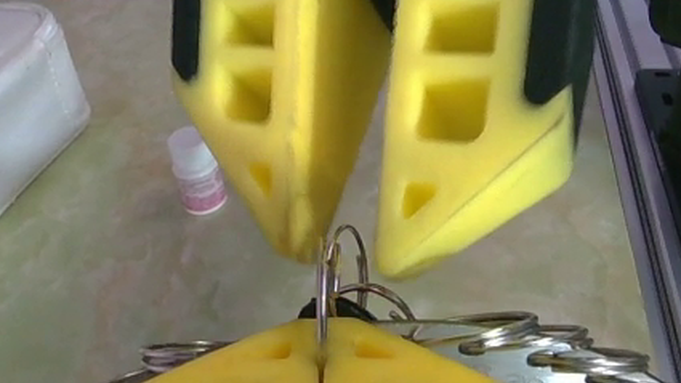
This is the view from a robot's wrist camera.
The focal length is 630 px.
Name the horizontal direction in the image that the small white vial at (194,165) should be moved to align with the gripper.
Right.

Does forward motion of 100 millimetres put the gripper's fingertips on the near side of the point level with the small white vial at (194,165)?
Yes.

